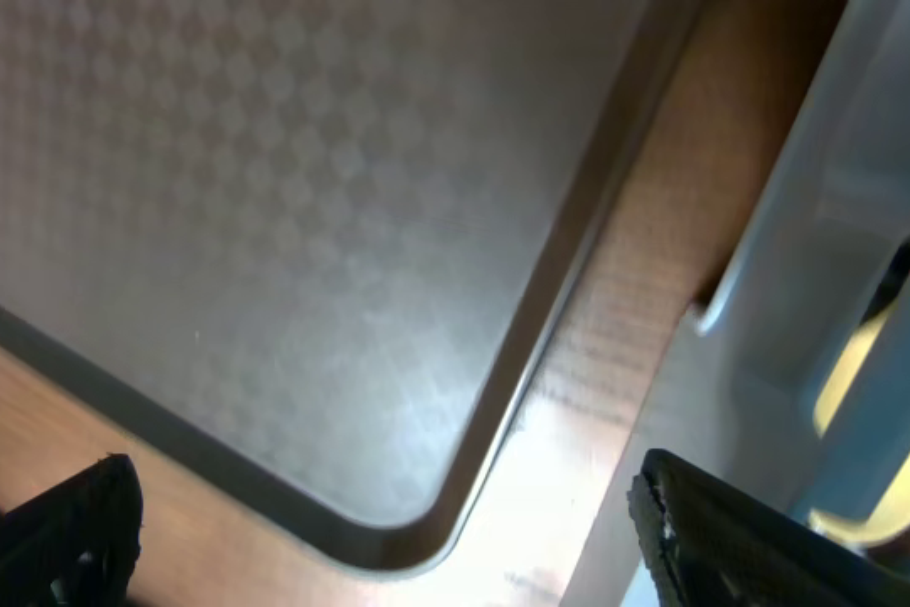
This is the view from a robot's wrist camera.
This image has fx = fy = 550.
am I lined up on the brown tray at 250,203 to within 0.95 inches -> no
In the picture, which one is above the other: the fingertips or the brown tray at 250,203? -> the brown tray at 250,203
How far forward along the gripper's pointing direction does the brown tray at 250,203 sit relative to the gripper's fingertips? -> approximately 5.7 inches
